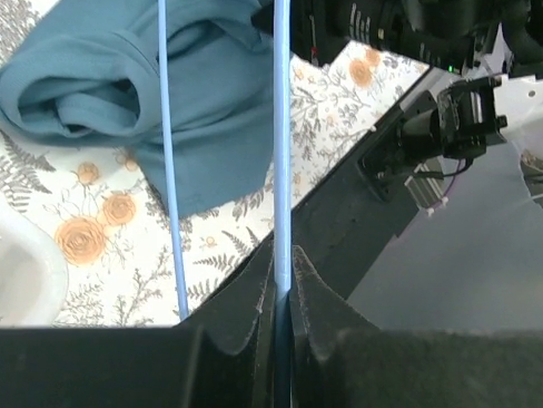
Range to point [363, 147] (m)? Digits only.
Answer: 0.562
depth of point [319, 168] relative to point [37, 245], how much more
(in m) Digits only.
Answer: 0.263
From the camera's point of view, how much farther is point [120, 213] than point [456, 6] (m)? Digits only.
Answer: 0.155
